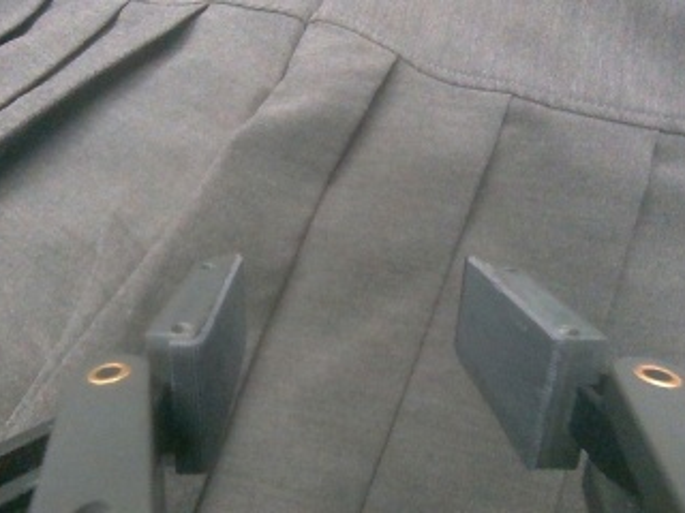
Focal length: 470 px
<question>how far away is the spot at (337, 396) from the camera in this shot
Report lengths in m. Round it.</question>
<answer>0.15 meters</answer>
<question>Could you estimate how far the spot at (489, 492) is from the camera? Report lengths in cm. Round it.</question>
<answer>14 centimeters</answer>
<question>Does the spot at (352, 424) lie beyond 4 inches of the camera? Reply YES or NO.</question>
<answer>YES</answer>
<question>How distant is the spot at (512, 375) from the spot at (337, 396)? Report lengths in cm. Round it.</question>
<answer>8 centimeters</answer>
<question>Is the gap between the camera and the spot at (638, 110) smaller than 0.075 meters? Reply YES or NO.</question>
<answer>NO</answer>
